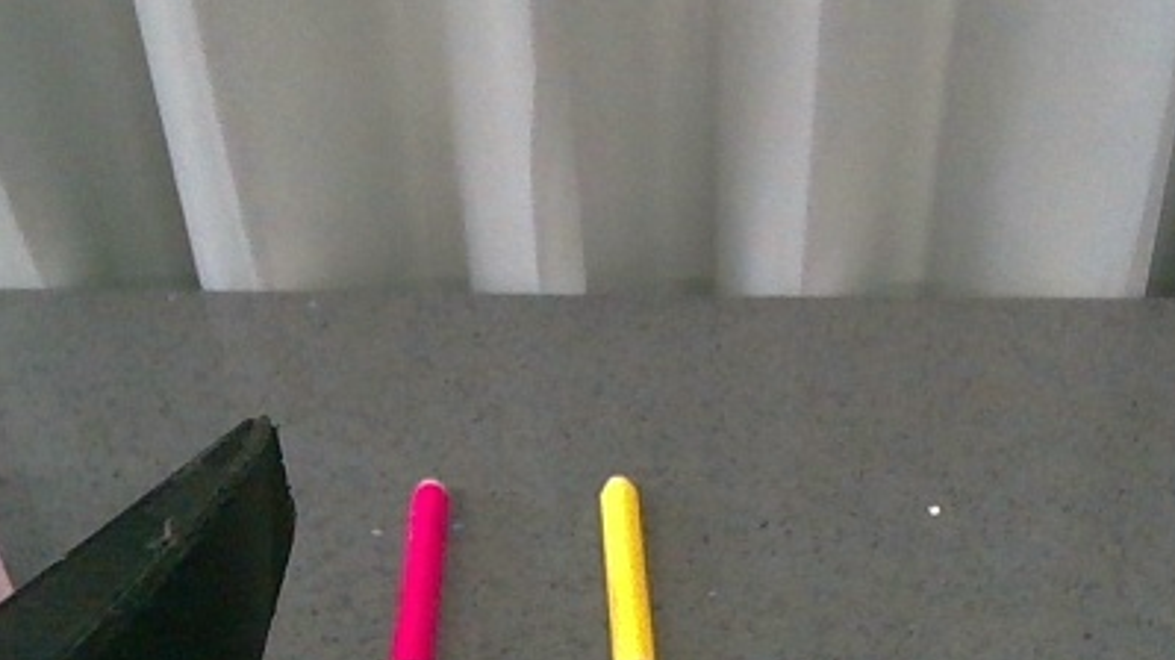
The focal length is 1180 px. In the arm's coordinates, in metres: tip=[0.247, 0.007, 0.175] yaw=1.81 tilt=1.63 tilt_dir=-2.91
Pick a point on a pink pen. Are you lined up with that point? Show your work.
Pink pen: at (413, 629)
Spot straight below the gripper: below the image
Gap right in the image: about -0.106 m
Gap up in the image: about 0.233 m
Image right, in the arm's axes = (cos(yaw), sin(yaw)) = (cos(1.81), sin(1.81)) = (-0.237, 0.972)
Image up, in the arm's axes = (-sin(yaw), cos(yaw)) = (-0.972, -0.237)
Move = gap right * image right + gap up * image up = -0.106 * (-0.237, 0.972) + 0.233 * (-0.972, -0.237) = (-0.201, -0.158) m
Goal = tip + move = (0.247, 0.007) + (-0.201, -0.158) = (0.046, -0.151) m
Length of the move = sqrt((-0.201)^2 + (-0.158)^2) = 0.256 m
Lined up (within 0.02 m)? 0.256 >= 0.02, so no
